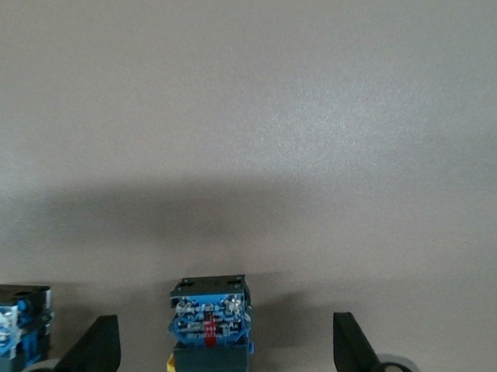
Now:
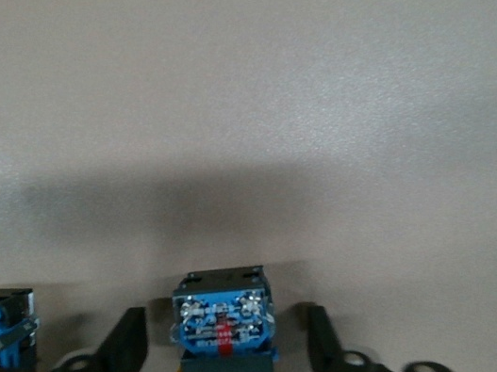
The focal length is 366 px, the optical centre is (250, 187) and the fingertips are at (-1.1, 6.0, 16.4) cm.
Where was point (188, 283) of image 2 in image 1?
[182, 286]
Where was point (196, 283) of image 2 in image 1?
[189, 286]
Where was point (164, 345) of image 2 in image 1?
[162, 334]
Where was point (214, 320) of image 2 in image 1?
[202, 317]
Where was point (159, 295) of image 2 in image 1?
[159, 294]
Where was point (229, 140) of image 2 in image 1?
[227, 158]
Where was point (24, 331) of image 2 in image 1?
[41, 321]
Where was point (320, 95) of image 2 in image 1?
[316, 121]
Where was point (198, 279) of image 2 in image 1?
[191, 283]
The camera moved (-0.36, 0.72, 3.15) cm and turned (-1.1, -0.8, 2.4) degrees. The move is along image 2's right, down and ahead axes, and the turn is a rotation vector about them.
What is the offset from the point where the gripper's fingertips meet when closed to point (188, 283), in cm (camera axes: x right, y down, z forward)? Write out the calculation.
Match in image 1: (182, 286)
Lens distortion: small
Corrected for the turn = (182, 286) rotated by (1.1, 0.8, -2.4) degrees = (192, 281)
Shift in x = 192 - 188 = 4 px, too small to triangulate
Depth ≈ 14.6 cm
Right of the camera = (x - centre x) · depth / focal length = (188 - 250) · 14.6 / 366 = -2.5 cm
Down from the camera = (y - centre y) · depth / focal length = (283 - 187) · 14.6 / 366 = 3.8 cm
From the fingertips = (right, down, depth) - fingertips = (-2.5, 3.8, 14.6) - (-1.1, 6.0, 16.4) = (-1.4, -2.2, -1.8) cm
Between the fingers? no
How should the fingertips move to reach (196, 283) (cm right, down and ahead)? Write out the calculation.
Match in image 1: (189, 286)
Lens distortion: small
Corrected for the turn = (189, 286) rotated by (1.1, 0.8, -2.4) degrees = (199, 281)
Shift in x = 199 - 196 = 3 px, too small to triangulate
Depth ≈ 14.5 cm
Right of the camera = (x - centre x) · depth / focal length = (196 - 250) · 14.5 / 366 = -2.1 cm
Down from the camera = (y - centre y) · depth / focal length = (283 - 187) · 14.5 / 366 = 3.8 cm
From the fingertips = (right, down, depth) - fingertips = (-2.1, 3.8, 14.5) - (-1.1, 6.0, 16.4) = (-1.0, -2.2, -1.9) cm
Between the fingers? no
